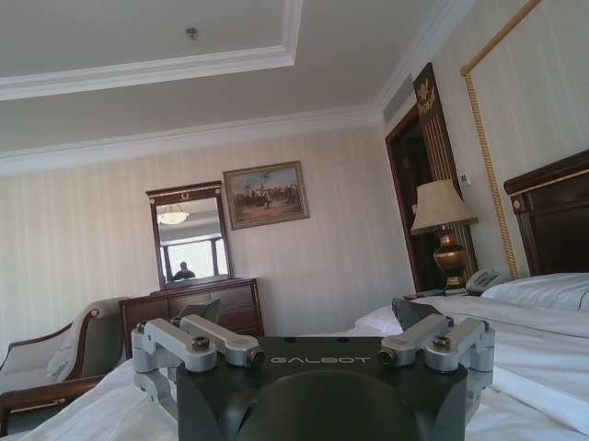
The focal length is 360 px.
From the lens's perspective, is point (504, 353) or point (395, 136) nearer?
point (504, 353)

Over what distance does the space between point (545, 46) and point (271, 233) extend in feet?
8.379

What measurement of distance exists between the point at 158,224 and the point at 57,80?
1448 millimetres

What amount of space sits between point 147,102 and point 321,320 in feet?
8.284

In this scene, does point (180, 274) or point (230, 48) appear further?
point (180, 274)

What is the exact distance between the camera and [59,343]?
320.6 cm

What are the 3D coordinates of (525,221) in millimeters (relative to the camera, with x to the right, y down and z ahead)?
(1225, -5, 1879)

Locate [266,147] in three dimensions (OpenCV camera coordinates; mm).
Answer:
(-253, -779, 3724)

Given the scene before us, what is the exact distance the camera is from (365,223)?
144.92 inches

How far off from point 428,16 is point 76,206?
3.470 metres

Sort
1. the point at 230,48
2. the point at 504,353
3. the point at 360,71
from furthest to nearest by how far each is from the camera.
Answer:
the point at 360,71 → the point at 230,48 → the point at 504,353

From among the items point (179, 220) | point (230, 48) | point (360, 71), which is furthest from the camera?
point (179, 220)

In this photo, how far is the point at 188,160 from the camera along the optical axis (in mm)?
3655

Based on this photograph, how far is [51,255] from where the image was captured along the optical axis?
11.266 feet

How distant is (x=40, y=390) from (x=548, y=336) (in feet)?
6.055

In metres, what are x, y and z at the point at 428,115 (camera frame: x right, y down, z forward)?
(1.063, -0.836, 2.788)

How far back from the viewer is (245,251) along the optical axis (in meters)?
3.569

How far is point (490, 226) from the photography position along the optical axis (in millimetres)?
2275

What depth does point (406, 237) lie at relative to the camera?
3611mm

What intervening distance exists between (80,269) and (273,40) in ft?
8.941

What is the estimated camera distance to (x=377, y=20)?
2.486 meters

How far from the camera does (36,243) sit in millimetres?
3438

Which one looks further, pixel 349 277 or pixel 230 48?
pixel 349 277
